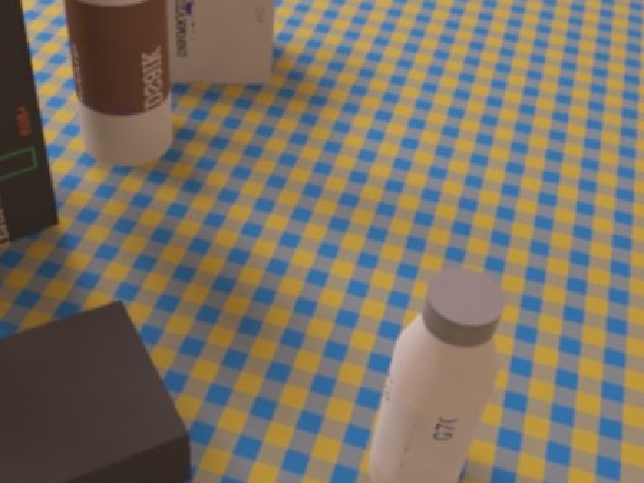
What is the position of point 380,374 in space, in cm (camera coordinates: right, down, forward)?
(3.1, 7.1, 46.2)

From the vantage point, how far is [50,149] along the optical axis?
572 mm

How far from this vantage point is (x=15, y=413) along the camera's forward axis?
37.9 centimetres

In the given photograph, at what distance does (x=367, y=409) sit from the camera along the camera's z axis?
44.5 centimetres

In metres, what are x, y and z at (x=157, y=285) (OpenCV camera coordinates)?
(-0.094, 0.025, 0.493)

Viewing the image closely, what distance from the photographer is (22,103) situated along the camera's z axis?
0.45 metres

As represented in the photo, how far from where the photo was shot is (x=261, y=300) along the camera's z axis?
0.49 meters

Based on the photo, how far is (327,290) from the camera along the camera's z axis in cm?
50.3

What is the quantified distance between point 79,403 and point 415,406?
150 millimetres

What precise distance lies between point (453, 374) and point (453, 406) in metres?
0.02

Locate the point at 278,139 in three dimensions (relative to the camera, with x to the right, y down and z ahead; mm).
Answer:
(-30, -70, 600)

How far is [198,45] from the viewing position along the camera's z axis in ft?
2.03

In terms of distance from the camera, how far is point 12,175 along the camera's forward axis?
0.48m

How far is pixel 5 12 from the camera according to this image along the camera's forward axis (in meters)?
0.42
